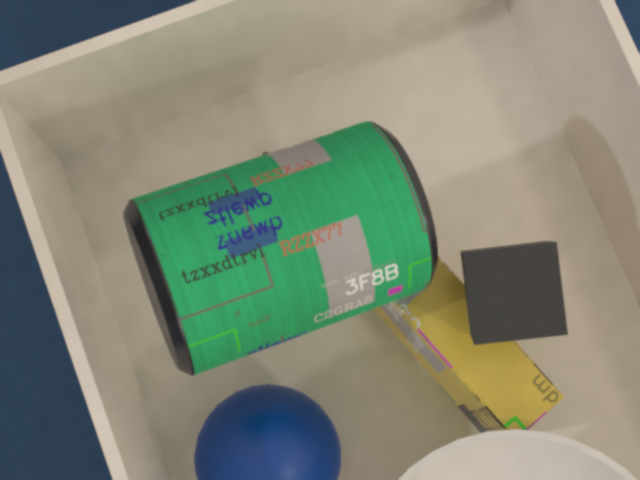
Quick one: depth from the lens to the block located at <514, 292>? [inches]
Around 17.1 inches.

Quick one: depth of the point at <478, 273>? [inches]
Around 17.1 inches.

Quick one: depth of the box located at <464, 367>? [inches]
Around 18.5 inches.

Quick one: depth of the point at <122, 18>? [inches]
Around 22.9 inches.

